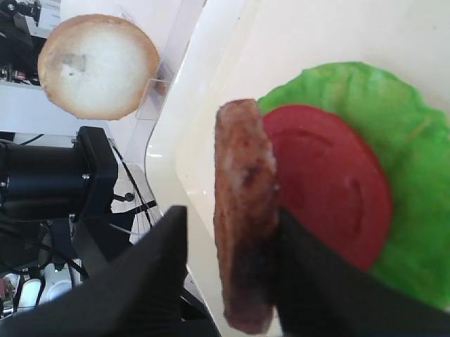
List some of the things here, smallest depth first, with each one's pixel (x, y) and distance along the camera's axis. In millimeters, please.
- green lettuce leaf: [410, 138]; 127 mm
- red tomato slice: [368, 195]; 129 mm
- white tray: [238, 49]; 239 mm

